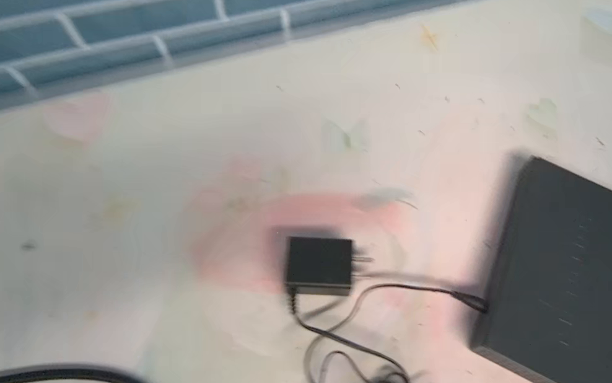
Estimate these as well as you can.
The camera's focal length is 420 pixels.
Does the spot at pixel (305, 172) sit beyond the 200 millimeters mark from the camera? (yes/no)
yes
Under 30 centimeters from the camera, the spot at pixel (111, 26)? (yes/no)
no
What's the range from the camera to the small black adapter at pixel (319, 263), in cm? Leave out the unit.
30.0
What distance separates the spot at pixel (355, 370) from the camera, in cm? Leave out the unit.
29.3
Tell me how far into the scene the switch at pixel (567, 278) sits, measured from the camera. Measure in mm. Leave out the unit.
287
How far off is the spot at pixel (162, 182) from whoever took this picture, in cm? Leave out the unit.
36.2
